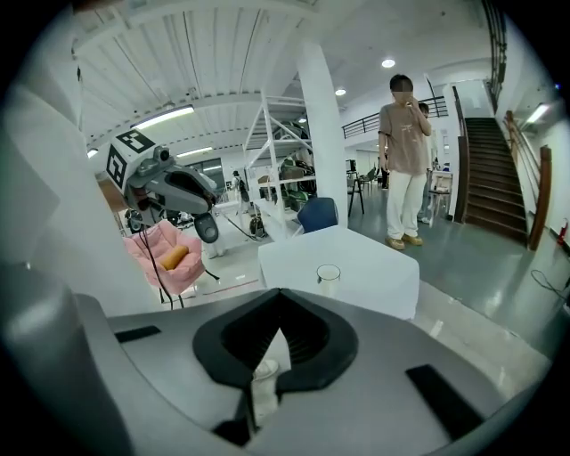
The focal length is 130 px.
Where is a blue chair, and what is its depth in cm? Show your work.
Location: (317, 215)
Opposite edges: (297, 218), (336, 207)
Size in the image = sqrt((336 - 297)**2 + (218 - 207)**2) = 41 px
Physical size ~ 42.8 cm
Distance from the camera = focal length * physical size / size in the image = 130 * 42.8 / 41 = 135.7 cm
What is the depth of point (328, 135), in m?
1.186
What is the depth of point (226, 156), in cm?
495.2
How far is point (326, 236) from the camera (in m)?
0.878
